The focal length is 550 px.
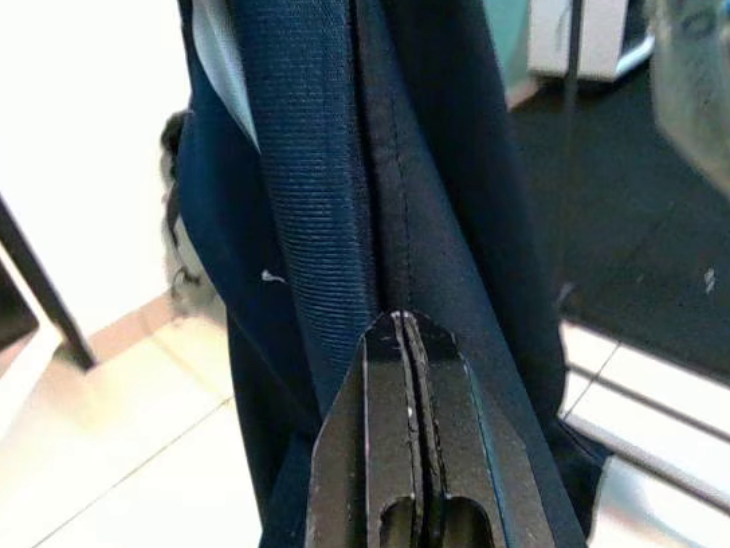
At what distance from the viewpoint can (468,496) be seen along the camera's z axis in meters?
0.066

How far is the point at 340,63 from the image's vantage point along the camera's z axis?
10.2cm

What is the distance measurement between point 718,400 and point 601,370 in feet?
0.586

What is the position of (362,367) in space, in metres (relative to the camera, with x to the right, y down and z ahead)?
(0.000, 0.014, 0.085)

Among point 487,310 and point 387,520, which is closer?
point 387,520

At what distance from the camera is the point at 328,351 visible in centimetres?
10.7

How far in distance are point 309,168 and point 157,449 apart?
3.322 ft

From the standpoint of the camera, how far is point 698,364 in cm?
95.9

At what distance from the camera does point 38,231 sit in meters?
1.007

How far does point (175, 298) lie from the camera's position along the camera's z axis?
124.8 cm

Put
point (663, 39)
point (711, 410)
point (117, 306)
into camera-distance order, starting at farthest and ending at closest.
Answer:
point (117, 306) > point (711, 410) > point (663, 39)

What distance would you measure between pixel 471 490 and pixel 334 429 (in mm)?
20

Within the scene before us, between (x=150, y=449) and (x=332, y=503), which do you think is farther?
(x=150, y=449)

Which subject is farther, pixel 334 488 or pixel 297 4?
pixel 297 4

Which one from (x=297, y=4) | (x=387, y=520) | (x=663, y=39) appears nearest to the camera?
(x=387, y=520)

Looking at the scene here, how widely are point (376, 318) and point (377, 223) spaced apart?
0.024m

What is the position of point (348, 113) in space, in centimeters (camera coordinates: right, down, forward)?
(-0.3, -3.1, 10.4)

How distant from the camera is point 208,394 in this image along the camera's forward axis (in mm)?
1067

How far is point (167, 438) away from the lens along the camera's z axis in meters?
1.001

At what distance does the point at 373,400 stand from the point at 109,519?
3.293 feet

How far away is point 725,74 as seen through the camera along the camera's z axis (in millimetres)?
379

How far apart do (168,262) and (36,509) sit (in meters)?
0.526

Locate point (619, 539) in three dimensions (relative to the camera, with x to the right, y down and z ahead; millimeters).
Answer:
(355, 370, 775)
